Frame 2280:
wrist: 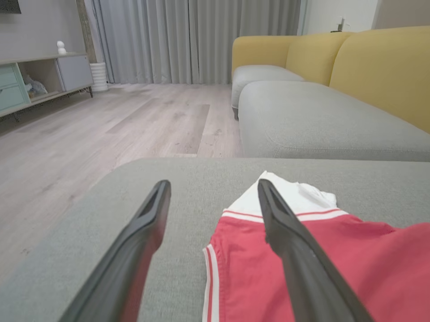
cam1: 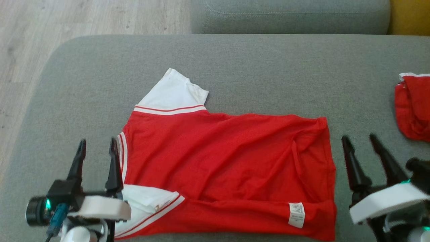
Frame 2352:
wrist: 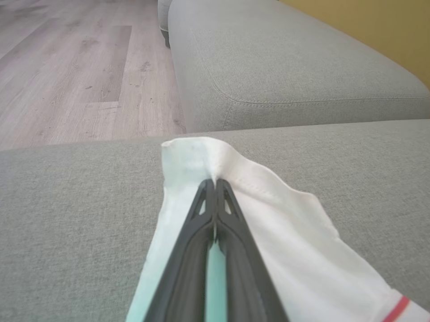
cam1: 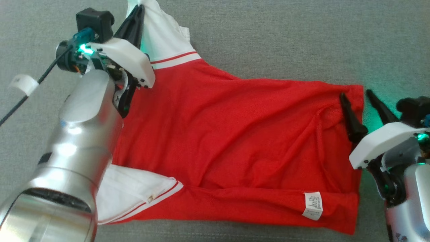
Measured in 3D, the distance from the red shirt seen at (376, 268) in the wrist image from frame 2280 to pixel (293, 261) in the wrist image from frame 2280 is 19 cm.
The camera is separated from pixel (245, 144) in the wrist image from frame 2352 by 25 cm.
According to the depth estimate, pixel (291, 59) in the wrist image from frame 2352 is 47 cm from the camera.
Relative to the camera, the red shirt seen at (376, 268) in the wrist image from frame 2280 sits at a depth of 20 cm.
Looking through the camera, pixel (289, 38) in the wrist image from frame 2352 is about 56 cm away.
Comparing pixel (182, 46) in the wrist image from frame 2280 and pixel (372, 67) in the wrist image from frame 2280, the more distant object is pixel (182, 46) in the wrist image from frame 2280.
